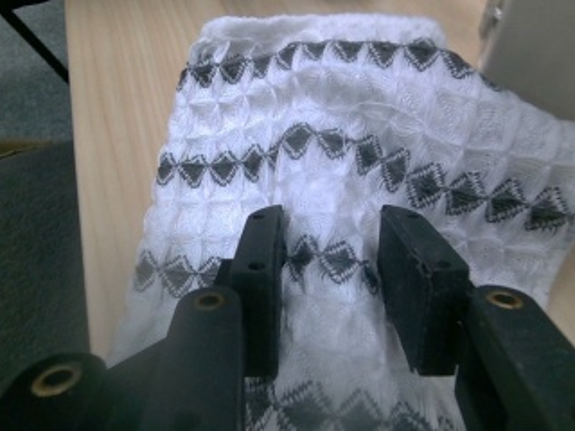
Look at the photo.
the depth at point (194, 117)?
155mm
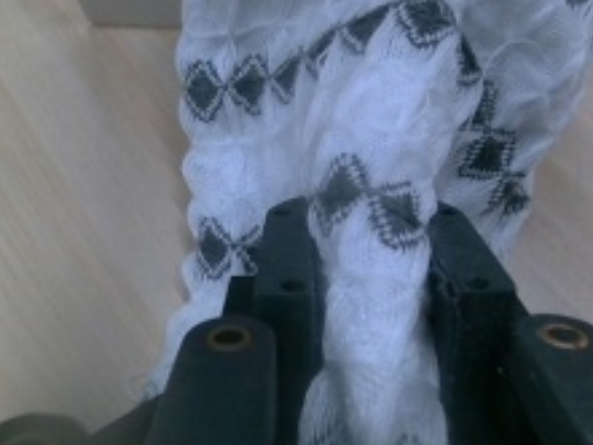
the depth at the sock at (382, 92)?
83mm
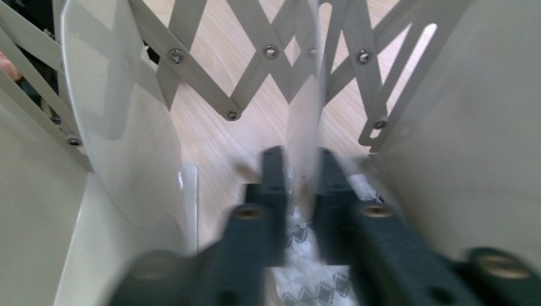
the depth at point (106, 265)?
180mm
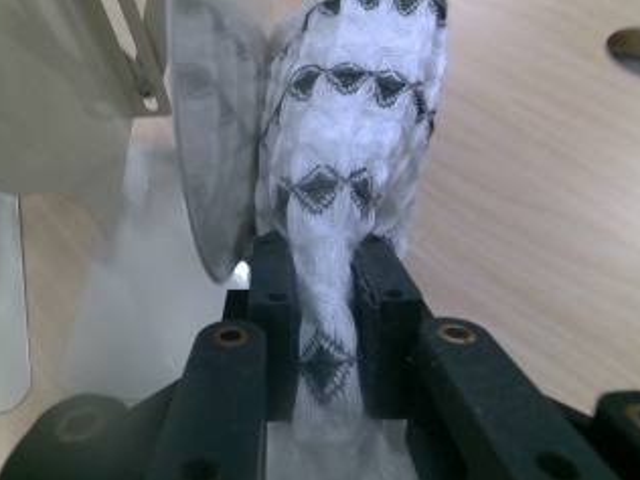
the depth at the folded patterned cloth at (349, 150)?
102mm
